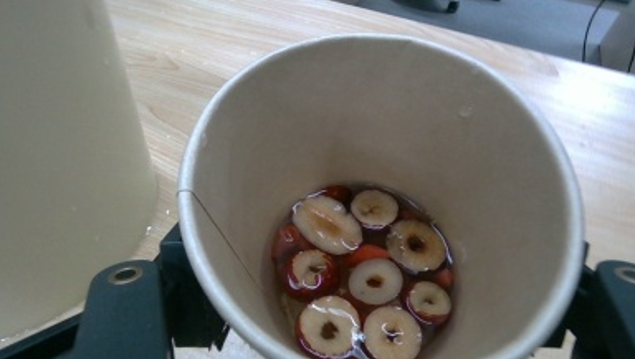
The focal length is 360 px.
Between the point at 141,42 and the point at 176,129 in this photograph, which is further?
the point at 141,42

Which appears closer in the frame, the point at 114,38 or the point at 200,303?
the point at 200,303

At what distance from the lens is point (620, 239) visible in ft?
0.661

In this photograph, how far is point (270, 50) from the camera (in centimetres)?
31.9

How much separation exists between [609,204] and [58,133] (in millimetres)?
288

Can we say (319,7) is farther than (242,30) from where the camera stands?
Yes

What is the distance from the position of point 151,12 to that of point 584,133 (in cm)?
39.9

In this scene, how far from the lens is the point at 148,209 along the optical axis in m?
0.194

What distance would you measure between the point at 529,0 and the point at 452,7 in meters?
0.474

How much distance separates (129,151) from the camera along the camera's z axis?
167 millimetres

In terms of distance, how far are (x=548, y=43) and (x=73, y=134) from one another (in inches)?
75.68

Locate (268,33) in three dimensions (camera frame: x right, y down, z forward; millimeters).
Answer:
(-46, -138, 340)

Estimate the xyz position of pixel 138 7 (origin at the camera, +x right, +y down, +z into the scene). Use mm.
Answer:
(-181, -174, 363)

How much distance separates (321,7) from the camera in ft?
1.253

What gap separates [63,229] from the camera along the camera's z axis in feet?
0.463

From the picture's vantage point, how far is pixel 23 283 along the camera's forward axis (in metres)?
0.140

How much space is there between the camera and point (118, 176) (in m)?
0.161
